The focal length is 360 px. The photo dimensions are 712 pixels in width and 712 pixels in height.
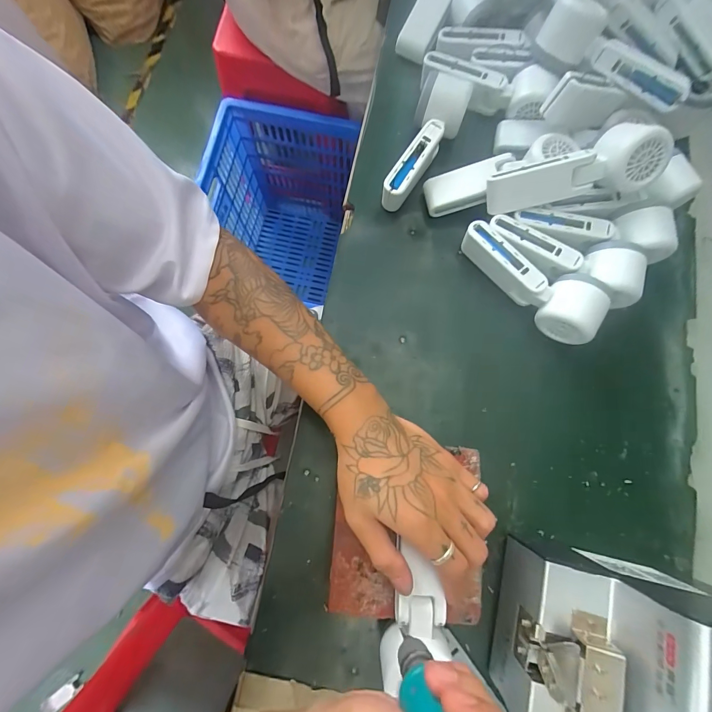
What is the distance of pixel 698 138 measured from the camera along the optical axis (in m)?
0.445

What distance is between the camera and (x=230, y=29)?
78.5 cm

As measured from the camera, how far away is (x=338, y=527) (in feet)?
1.066

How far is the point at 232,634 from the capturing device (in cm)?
80.1

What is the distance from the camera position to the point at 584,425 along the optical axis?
382mm

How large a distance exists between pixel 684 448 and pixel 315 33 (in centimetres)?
85.9

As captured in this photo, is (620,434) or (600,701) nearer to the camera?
(600,701)

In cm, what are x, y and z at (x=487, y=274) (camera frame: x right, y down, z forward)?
(14.6, -9.0, 40.2)

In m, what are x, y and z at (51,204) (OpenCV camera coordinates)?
(-0.190, -0.094, 0.225)

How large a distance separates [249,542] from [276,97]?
958mm

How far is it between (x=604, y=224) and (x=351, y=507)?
0.385 m

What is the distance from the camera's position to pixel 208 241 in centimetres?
32.0

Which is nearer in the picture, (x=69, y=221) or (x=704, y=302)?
(x=69, y=221)

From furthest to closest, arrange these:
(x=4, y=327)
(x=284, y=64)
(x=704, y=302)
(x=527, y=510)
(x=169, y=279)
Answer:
(x=284, y=64) > (x=704, y=302) > (x=527, y=510) > (x=169, y=279) > (x=4, y=327)

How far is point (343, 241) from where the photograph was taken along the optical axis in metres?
0.420

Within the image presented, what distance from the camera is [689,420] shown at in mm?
373

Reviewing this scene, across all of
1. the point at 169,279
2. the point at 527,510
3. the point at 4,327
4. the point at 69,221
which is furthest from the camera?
the point at 527,510

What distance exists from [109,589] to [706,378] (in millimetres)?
609

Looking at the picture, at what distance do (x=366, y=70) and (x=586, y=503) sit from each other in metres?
0.830

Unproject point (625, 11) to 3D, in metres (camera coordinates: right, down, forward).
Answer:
(0.303, -0.387, 0.408)

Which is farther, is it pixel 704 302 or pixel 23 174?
pixel 704 302

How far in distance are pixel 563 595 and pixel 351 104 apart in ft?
3.073

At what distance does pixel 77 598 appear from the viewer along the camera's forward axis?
0.272 metres
